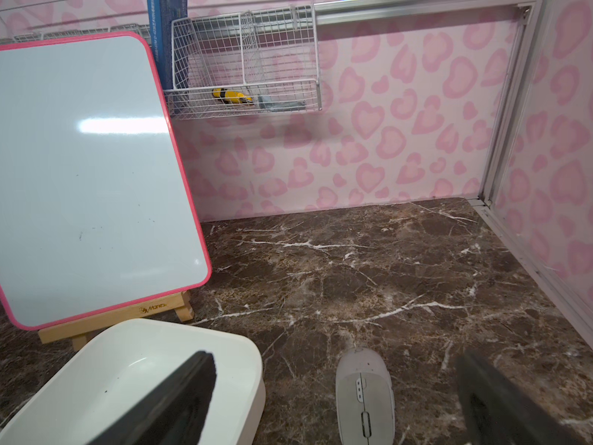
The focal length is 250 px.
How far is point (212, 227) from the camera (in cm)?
62.6
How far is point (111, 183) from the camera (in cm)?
36.0
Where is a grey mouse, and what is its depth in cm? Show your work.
Location: (364, 393)
Edge pixels: (335, 396), (393, 396)
Size in the image = 393 - 335 = 58 px
True size ≈ 6.1 cm
Distance = focal length · true size / size in the image = 250 · 6.1 / 58 = 26.3 cm
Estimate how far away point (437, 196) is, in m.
0.659
